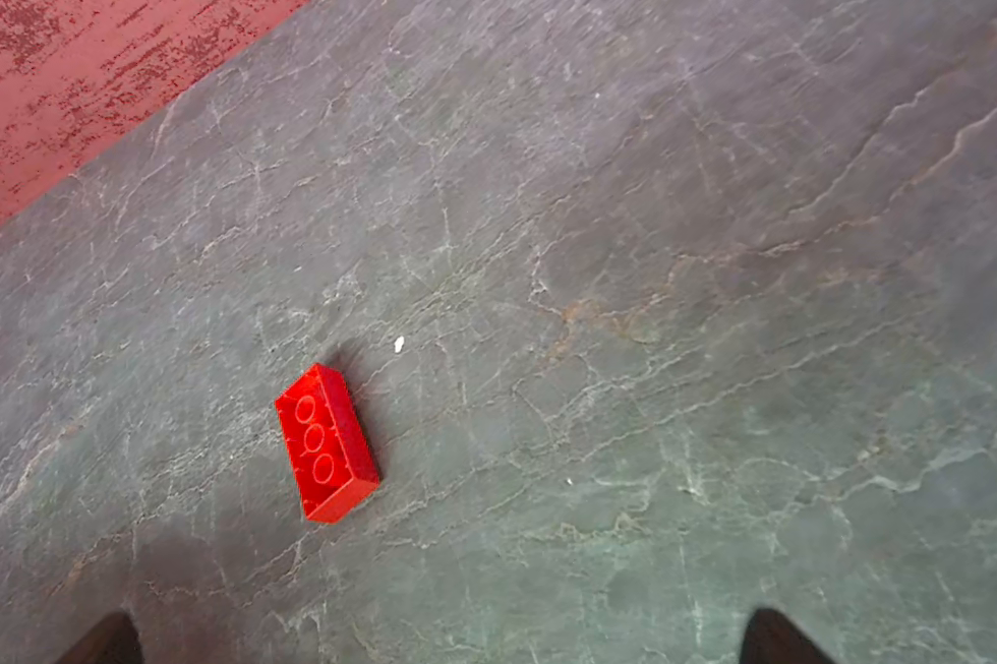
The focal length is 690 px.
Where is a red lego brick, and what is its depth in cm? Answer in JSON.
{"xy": [329, 454], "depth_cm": 32.1}
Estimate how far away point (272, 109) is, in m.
0.488
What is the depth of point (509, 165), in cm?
34.6
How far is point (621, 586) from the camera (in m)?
0.248
